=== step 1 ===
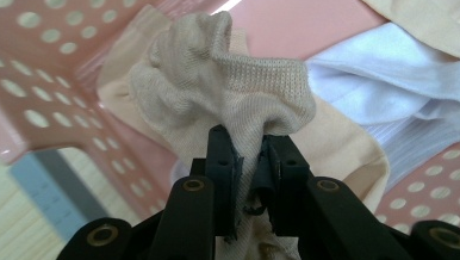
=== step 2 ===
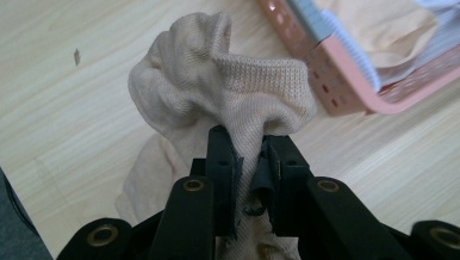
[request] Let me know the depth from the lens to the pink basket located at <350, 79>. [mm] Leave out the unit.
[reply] 170
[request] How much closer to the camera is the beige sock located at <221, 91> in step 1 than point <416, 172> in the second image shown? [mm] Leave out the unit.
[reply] 157
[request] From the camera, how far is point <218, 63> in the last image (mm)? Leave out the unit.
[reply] 93
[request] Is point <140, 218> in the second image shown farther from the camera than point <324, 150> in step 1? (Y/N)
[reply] Y
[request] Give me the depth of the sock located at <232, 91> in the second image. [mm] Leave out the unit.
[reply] 94
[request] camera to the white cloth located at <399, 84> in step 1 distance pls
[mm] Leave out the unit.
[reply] 147
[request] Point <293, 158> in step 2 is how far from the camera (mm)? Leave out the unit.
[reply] 83
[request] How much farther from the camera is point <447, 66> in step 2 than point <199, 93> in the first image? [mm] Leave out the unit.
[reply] 92
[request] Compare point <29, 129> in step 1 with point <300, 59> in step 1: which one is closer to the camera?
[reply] point <29, 129> in step 1
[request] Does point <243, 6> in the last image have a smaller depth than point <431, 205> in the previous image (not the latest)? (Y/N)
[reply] N
